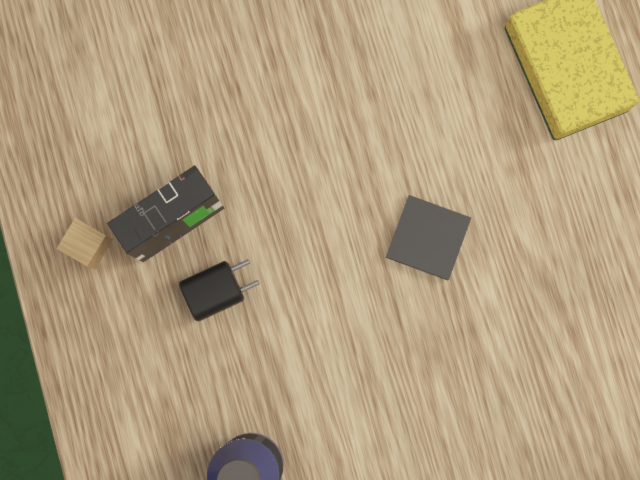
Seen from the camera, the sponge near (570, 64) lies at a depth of 88.2cm.
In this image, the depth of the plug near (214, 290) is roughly 87.4cm.
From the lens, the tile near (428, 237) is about 89.2cm away.
